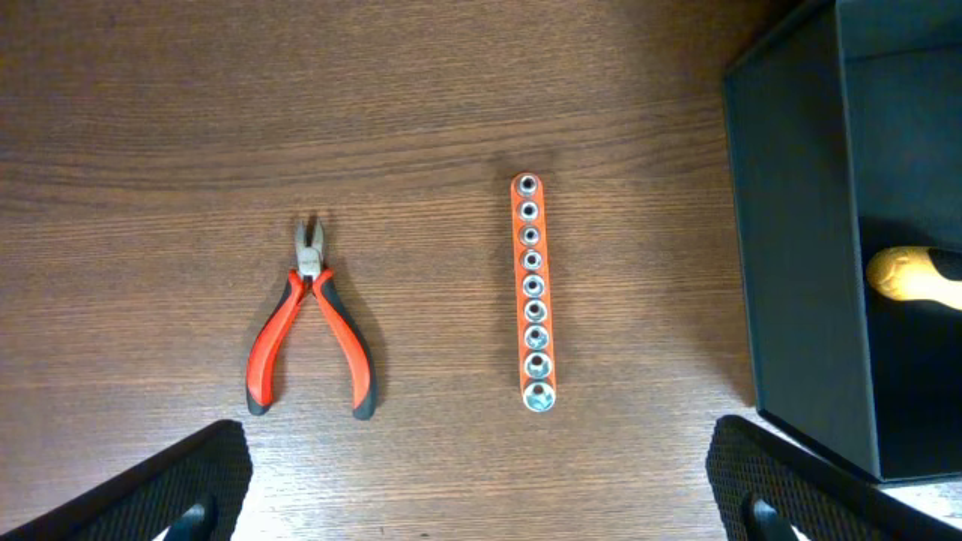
<question>What move in the plane at right angles to the fingers makes the tool tip face the box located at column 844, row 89 head-on? No need to be exact. Tell me briefly.</question>
<answer>Approximately 13 centimeters right and 5 centimeters up.</answer>
<question>Where along the depth axis is the box, counting from the camera? No need to be exact. Tell me briefly.</question>
<answer>Estimated at 17 centimeters.</answer>
